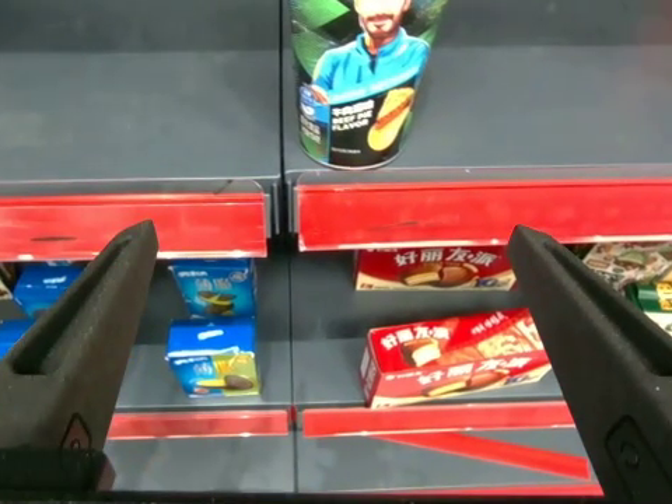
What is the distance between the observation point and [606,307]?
0.098 metres

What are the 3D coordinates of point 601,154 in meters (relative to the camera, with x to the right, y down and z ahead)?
(0.169, -0.062, 0.303)

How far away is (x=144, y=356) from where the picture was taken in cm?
62.7

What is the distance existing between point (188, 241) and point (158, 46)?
0.157m

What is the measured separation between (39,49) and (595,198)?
0.404 m

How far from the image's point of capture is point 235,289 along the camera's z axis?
1.981 ft

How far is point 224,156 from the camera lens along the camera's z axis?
27.1 centimetres

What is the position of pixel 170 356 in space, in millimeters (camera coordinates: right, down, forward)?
(-191, 120, 513)

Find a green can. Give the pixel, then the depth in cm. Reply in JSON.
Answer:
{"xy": [364, 77], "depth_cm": 24.0}

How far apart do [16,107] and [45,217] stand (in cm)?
8.6

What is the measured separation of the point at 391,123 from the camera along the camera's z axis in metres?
0.267

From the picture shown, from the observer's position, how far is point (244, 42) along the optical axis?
33.6 centimetres

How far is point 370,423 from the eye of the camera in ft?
2.065

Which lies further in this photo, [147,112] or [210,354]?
[210,354]

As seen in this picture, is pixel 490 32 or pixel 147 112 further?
pixel 490 32

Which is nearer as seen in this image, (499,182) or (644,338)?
(644,338)

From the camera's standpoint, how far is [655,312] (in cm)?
55.5

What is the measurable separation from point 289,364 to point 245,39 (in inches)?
17.55
